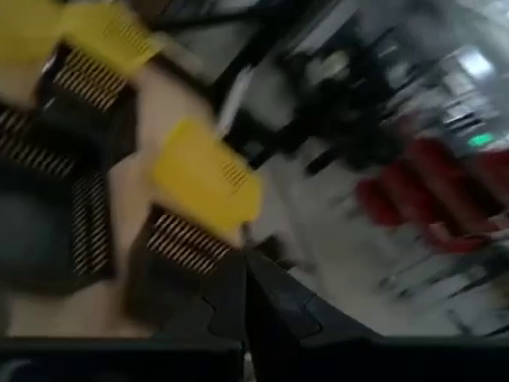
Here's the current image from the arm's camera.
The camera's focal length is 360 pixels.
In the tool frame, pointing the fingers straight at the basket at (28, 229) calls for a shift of 0.17 m to the left and 0.07 m down.
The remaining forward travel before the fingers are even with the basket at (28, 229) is 0.19 m.
